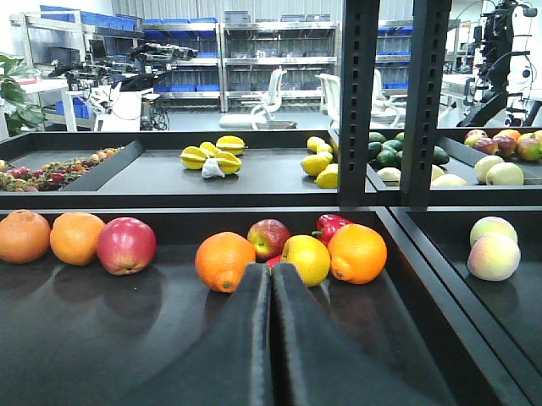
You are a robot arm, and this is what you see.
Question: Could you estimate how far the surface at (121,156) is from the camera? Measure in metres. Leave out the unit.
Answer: 1.378

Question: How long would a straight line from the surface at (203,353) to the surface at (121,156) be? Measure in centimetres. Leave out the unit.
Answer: 139.7

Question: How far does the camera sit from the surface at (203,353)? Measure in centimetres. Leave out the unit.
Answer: 7.3

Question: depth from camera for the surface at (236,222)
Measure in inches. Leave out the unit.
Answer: 32.0

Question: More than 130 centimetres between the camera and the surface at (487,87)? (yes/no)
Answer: Yes.

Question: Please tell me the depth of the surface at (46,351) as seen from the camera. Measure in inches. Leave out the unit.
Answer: 21.1

